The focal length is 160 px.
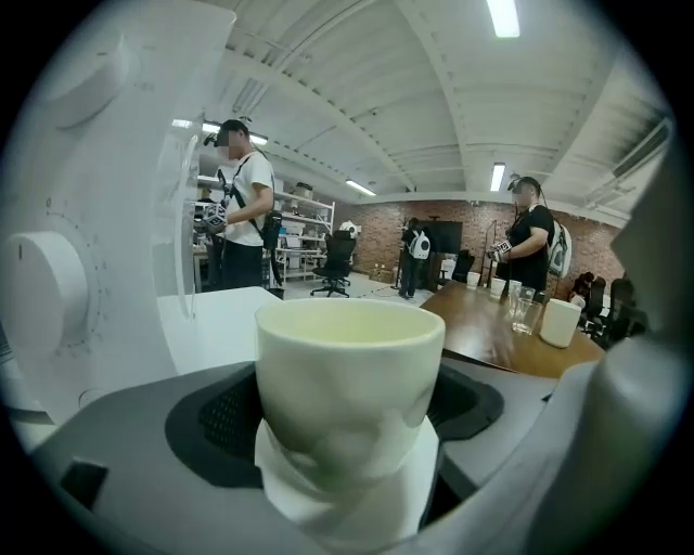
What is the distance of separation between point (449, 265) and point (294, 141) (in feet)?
13.723

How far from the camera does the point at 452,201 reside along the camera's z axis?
359.6 cm

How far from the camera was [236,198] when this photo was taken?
79.0 cm

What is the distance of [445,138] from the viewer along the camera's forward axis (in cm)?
194.0

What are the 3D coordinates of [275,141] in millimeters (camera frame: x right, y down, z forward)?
(-1372, -2648, 2469)

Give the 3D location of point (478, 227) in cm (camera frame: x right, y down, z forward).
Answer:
(323.5, -125.9, 329.4)

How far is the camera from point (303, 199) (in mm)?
3144

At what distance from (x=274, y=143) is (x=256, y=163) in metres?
2.868

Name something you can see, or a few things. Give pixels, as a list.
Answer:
- cream ceramic cup [350,369]

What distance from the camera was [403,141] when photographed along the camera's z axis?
7.538 ft

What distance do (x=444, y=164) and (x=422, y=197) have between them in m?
1.307

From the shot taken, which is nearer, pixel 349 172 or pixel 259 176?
pixel 259 176

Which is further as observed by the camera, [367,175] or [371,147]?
[367,175]

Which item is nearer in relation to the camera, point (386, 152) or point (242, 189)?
point (242, 189)

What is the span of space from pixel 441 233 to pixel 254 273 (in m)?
3.675

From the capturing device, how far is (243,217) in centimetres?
73.9

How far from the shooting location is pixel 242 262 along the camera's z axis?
2.834 feet

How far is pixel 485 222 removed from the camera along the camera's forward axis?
3.185 metres
